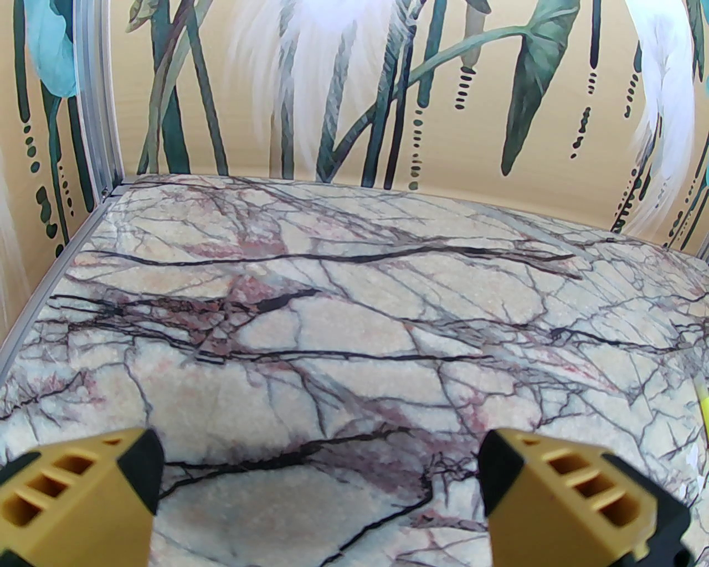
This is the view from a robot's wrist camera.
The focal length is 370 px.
- sensor-to-spot at pixel 467,454 distance (inches): 7
- the spot at pixel 113,258 distance from lens (inches): 11
- foreground pick, the spot at pixel 627,189 vs the spot at pixel 194,417: spot at pixel 194,417
- farthest of the spot at pixel 126,224 and the spot at pixel 513,488: spot at pixel 126,224
